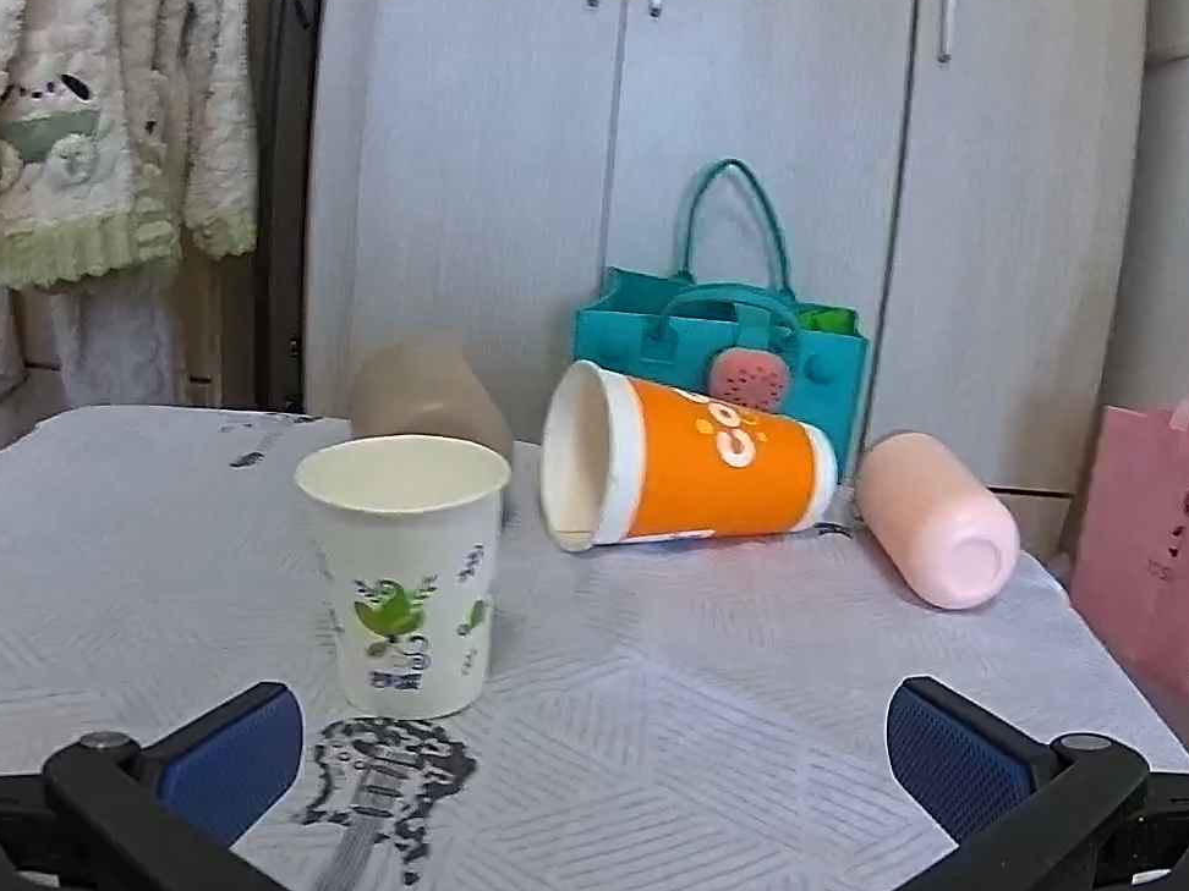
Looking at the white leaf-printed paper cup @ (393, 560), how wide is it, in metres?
0.054

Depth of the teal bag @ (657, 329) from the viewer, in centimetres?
88.3

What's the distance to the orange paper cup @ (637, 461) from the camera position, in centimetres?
40.7

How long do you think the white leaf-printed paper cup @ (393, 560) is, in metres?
0.096

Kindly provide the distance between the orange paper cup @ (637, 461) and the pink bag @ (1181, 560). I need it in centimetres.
74.2

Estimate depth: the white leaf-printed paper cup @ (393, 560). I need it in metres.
0.266

